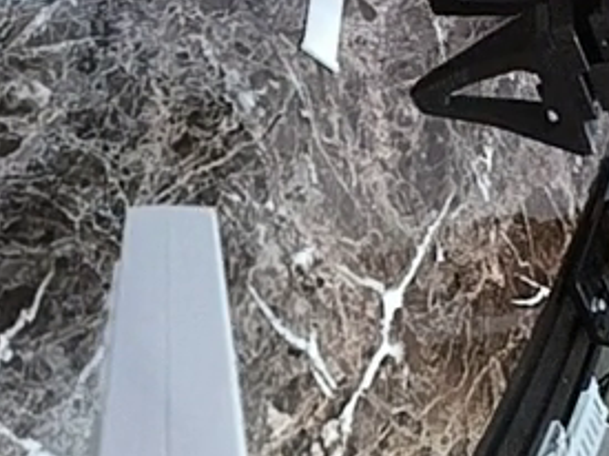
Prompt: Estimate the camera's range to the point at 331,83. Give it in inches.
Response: Approximately 16.3 inches

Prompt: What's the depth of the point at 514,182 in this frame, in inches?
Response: Approximately 21.1 inches

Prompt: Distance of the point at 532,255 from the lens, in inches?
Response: Approximately 20.9 inches

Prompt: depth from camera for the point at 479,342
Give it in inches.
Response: Approximately 18.2 inches

